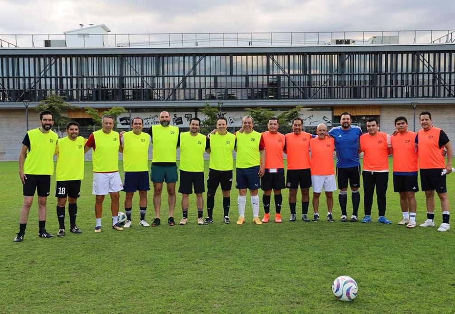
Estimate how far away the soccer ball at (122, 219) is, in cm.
847.7
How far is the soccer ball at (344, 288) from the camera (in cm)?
448.0
